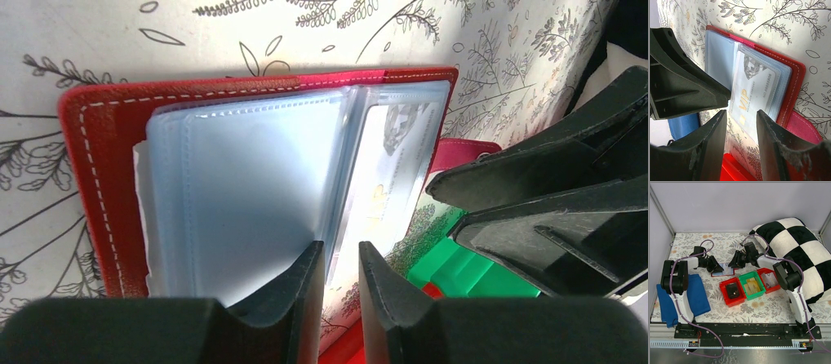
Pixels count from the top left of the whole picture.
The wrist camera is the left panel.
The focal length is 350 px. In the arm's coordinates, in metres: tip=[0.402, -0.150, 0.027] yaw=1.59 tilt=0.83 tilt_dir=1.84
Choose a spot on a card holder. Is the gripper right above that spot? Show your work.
Card holder: at (92, 175)
Where the gripper would land: (332, 236)
Error right in the picture: about -0.067 m
Error up in the picture: about 0.066 m
Picture right, in the arm's axes = (cos(yaw), sin(yaw)) = (cos(1.59), sin(1.59)) = (-0.019, 1.000)
Picture up, in the arm's axes = (-sin(yaw), cos(yaw)) = (-1.000, -0.019)
Move = error right * picture right + error up * picture up = -0.067 * (-0.019, 1.000) + 0.066 * (-1.000, -0.019) = (-0.065, -0.068) m
Target = tip + move = (0.402, -0.150) + (-0.065, -0.068) = (0.337, -0.218) m
Distance to move = sqrt((-0.065)^2 + (-0.068)^2) = 0.094 m
Lined up (within 0.02 m)? 0.094 >= 0.02, so no
